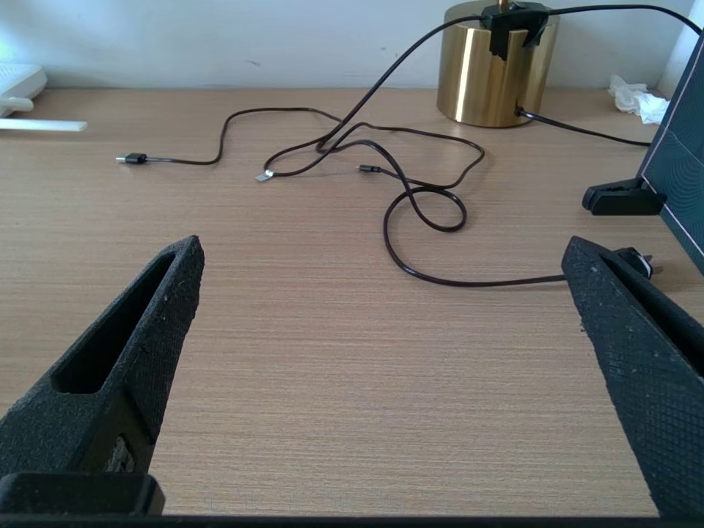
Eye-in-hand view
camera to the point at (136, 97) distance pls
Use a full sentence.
The estimated depth of the point at (136, 97) from the camera is 0.591 meters.
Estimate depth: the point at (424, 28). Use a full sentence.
The point at (424, 28) has a depth from the camera of 0.548 meters.
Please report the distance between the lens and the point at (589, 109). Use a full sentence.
Measured from the camera, the point at (589, 109) is 0.537 meters away.
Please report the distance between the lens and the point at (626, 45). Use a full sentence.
As far as I can tell, the point at (626, 45) is 0.546 meters from the camera.
